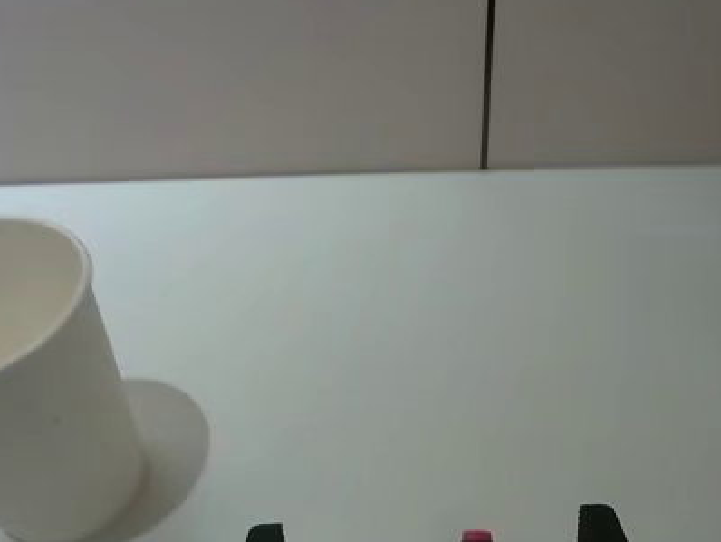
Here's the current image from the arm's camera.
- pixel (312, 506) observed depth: 0.29 meters
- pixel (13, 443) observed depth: 0.23 meters
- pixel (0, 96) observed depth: 0.45 meters
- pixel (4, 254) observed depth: 0.25 meters
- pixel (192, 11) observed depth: 0.42 meters
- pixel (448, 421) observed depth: 0.32 meters
